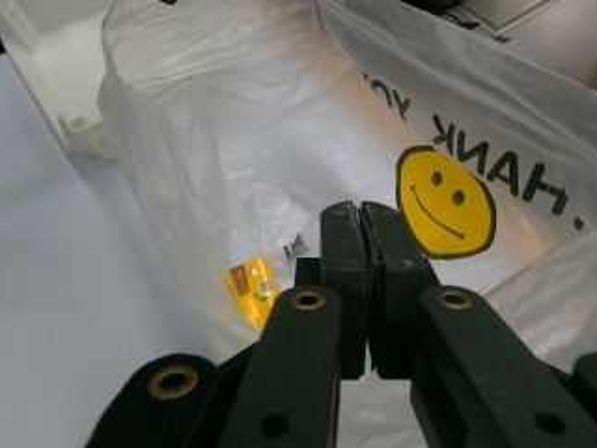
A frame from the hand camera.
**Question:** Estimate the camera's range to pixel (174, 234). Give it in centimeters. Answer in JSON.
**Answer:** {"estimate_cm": 45.1}

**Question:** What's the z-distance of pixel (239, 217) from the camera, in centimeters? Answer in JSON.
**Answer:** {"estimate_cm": 45.7}

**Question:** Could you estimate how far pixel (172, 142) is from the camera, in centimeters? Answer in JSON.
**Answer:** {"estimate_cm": 51.3}

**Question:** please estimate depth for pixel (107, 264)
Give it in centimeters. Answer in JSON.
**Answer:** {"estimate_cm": 44.1}

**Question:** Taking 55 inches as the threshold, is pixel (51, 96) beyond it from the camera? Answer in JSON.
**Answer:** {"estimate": false}

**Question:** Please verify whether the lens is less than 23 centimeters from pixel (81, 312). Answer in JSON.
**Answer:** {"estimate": false}

